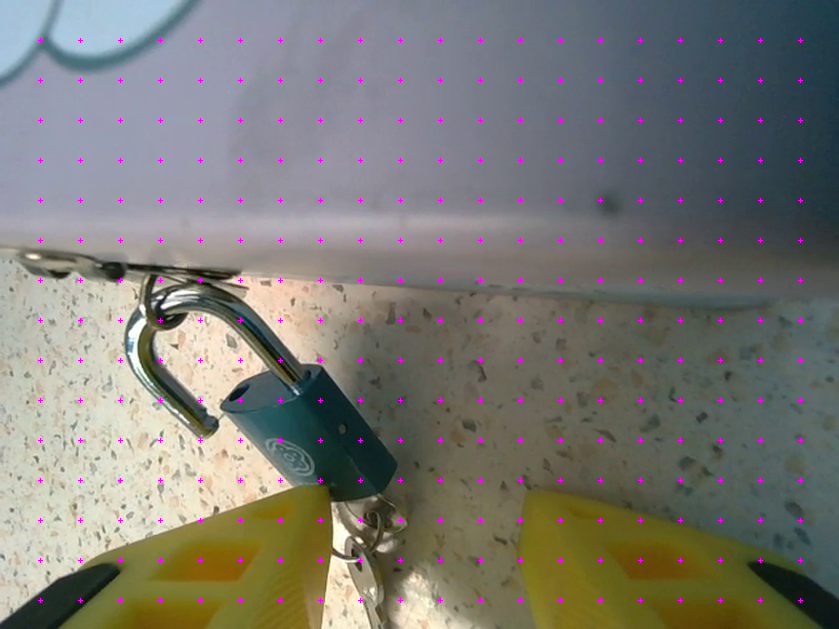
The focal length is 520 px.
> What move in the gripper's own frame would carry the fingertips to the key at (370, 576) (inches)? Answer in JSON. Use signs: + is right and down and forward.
{"right_in": -0.5, "down_in": 0.9, "forward_in": 0.1}
